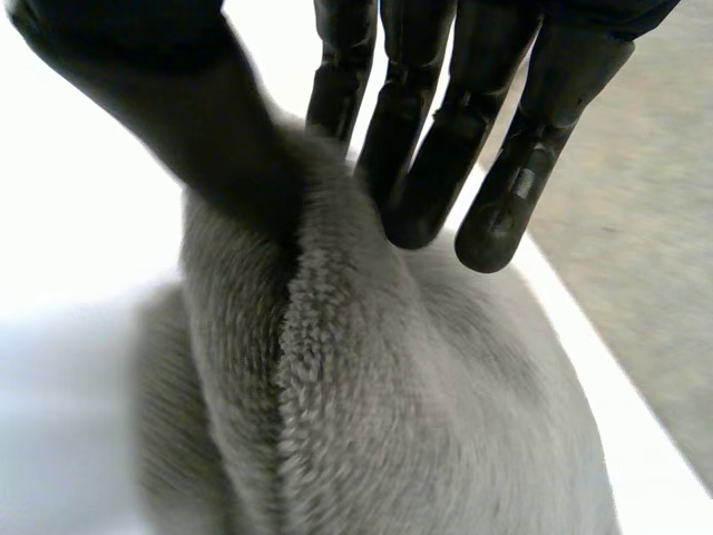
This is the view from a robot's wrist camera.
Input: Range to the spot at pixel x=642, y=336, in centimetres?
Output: 58.8 centimetres
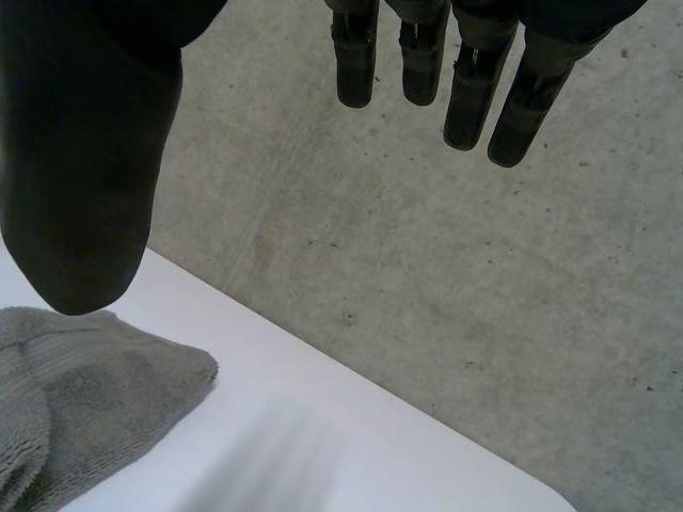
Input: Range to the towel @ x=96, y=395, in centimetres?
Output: 39.0 centimetres
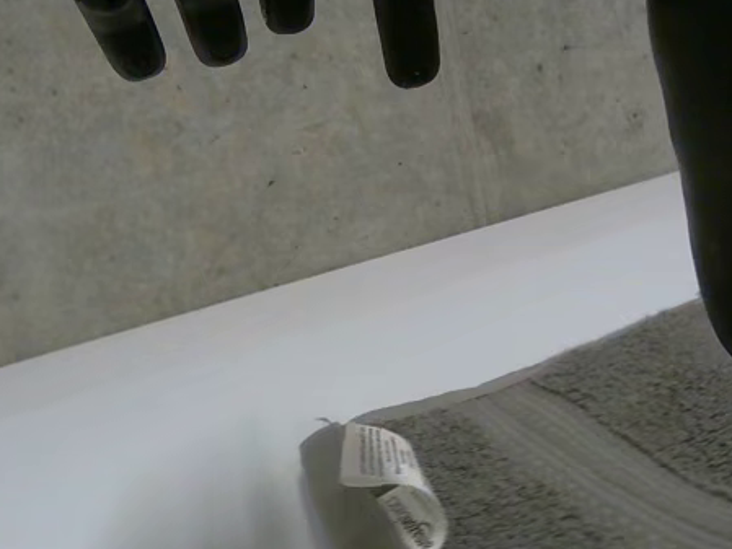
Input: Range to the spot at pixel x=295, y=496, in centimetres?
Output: 30.3 centimetres
